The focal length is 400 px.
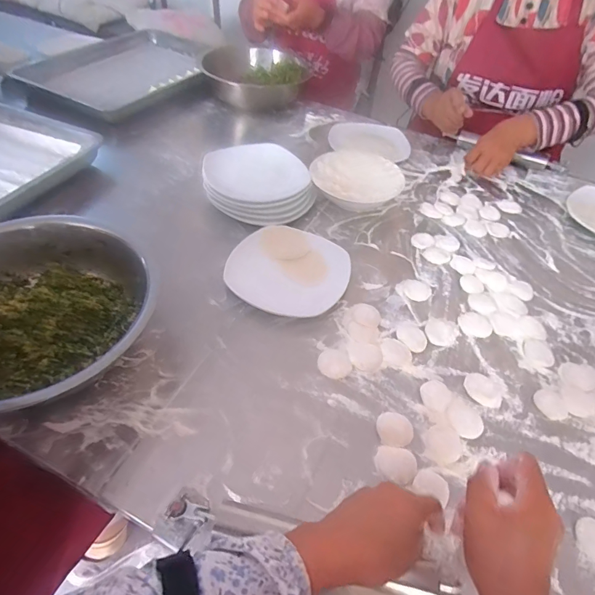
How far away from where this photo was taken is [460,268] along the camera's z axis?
2.139ft

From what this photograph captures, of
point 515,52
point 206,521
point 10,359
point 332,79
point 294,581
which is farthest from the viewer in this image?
point 332,79

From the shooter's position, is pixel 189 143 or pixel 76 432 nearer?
pixel 76 432

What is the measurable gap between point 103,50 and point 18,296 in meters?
0.966

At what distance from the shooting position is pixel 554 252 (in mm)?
710

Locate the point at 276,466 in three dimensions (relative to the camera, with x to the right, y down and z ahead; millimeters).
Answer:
(-23, 181, 426)

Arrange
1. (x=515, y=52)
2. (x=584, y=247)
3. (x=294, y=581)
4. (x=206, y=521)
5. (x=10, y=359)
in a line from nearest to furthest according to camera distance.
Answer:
(x=294, y=581)
(x=206, y=521)
(x=10, y=359)
(x=584, y=247)
(x=515, y=52)

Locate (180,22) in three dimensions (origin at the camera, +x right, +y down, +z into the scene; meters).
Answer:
(-0.498, -1.168, 1.696)

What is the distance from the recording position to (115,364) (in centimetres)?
49.2

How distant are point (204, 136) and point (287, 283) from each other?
579 millimetres

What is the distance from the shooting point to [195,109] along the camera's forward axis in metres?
0.974

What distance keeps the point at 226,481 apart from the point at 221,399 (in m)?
0.095

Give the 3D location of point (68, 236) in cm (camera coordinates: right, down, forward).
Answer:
(-31.9, -8.5, 55.7)

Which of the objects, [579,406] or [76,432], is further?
[579,406]

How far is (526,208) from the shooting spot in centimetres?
79.4

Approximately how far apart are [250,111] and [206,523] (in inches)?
36.66

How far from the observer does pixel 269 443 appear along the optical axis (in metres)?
0.442

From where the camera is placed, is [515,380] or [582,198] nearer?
[515,380]

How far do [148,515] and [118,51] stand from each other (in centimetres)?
124.3

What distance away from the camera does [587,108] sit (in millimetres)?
794

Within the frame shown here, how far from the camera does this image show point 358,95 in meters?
1.431

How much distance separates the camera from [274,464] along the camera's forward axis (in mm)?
428

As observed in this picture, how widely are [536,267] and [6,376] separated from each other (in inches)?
30.41
